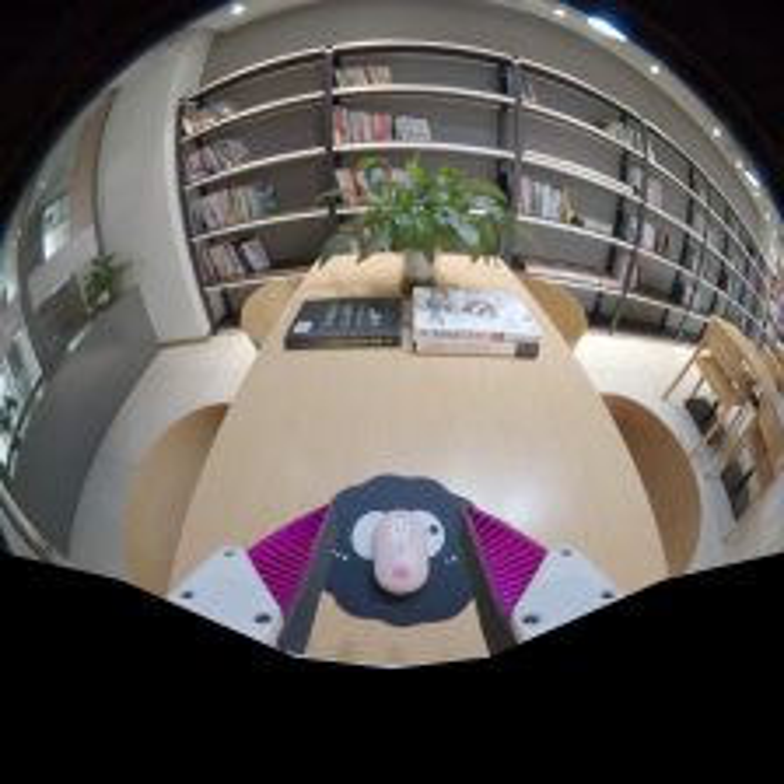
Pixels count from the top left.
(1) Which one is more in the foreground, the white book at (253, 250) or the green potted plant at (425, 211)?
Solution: the green potted plant
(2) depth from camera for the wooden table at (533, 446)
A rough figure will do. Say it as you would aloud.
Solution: four hundred thirty-four millimetres
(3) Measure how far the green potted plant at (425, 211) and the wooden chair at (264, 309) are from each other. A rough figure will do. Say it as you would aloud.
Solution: six hundred twenty-three millimetres
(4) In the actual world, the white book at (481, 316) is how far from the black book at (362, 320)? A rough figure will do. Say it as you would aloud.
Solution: two hundred fifty-six millimetres
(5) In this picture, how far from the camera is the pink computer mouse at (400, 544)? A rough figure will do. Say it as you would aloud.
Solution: two hundred ninety-nine millimetres
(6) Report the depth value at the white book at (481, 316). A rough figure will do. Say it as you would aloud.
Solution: six hundred twenty-one millimetres
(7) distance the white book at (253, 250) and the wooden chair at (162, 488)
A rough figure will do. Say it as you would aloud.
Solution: one thousand nine hundred sixty-four millimetres
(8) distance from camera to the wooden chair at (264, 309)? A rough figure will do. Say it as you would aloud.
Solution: nine hundred forty-three millimetres
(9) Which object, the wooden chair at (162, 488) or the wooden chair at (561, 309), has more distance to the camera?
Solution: the wooden chair at (561, 309)
